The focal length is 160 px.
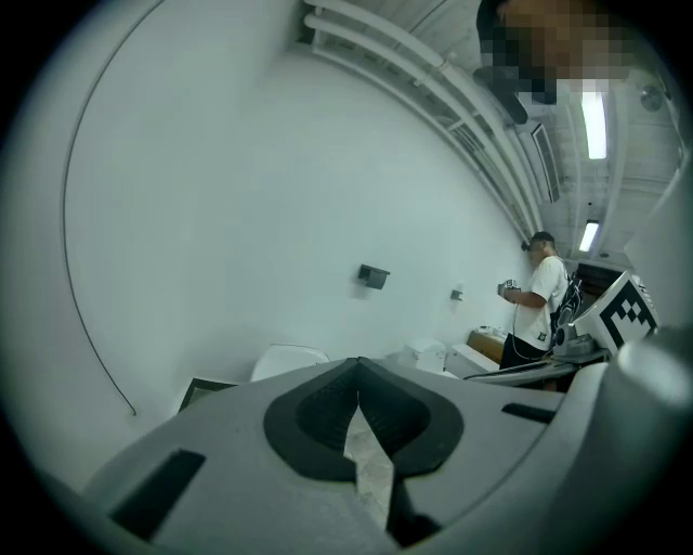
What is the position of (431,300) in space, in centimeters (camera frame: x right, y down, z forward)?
(75.2, 21.0, 145.0)

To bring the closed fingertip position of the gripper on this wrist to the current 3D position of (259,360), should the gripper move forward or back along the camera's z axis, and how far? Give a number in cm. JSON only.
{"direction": "forward", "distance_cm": 55.6}

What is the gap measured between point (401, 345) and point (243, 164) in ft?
5.830

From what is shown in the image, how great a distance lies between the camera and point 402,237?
118.2cm

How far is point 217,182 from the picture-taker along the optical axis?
66.2 cm

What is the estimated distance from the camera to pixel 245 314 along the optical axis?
86.3 cm

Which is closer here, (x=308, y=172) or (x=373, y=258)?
(x=308, y=172)

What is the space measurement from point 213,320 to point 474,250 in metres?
2.448

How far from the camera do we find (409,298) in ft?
4.367

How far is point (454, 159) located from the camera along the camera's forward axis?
1263 millimetres

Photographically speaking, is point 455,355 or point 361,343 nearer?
point 361,343

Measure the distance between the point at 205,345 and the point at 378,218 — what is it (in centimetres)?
141.0

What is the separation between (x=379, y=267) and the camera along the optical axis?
115.4 cm

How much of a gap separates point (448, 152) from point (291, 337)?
2107 millimetres

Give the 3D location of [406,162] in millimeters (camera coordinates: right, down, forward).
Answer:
(421, -897, 1071)

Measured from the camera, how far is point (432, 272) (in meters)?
1.384

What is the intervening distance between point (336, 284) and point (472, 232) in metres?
1.619

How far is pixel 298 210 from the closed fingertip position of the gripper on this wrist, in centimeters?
93.4

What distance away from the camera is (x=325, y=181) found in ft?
2.927

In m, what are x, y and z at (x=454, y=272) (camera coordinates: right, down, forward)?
(1.049, -0.061, 1.520)

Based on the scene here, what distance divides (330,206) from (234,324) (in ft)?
3.034

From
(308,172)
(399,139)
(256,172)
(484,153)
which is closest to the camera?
(256,172)

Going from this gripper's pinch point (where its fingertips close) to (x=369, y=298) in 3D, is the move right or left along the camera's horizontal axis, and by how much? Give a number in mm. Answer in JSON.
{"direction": "right", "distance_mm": 123}

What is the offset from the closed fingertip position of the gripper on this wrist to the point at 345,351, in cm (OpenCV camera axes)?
(-5.2, 50.5, 107.7)

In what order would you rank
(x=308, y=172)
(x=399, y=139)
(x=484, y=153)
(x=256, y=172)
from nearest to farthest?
(x=256, y=172) < (x=308, y=172) < (x=399, y=139) < (x=484, y=153)

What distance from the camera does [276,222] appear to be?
84.1 cm
